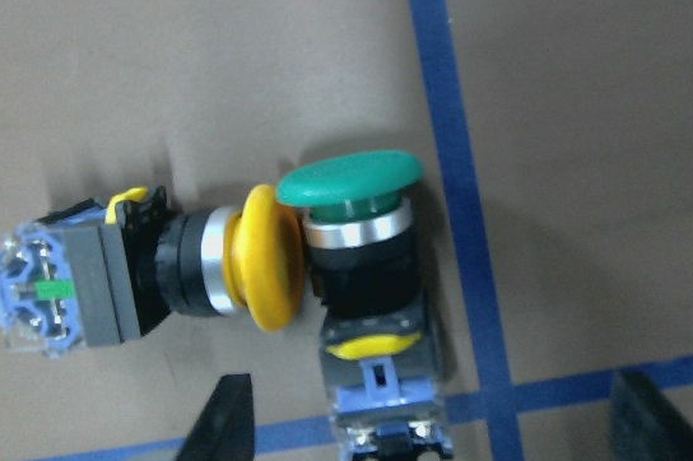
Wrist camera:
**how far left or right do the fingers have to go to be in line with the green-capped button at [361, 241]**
1.9 centimeters to the left

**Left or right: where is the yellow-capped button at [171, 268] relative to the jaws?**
left

